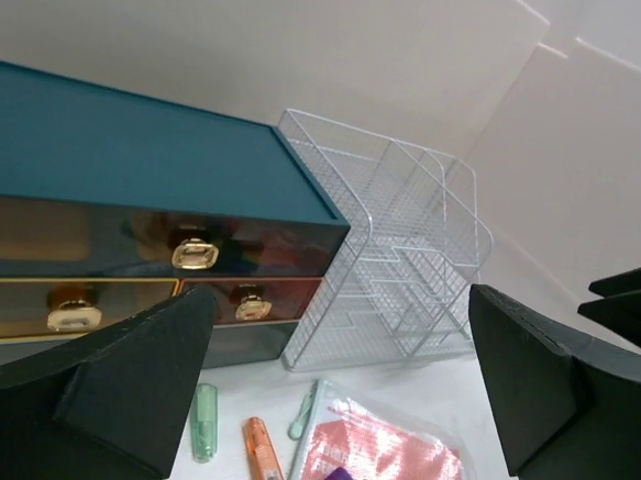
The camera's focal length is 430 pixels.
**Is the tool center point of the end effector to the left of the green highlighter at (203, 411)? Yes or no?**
no

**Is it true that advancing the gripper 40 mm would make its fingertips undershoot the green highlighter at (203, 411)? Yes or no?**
yes

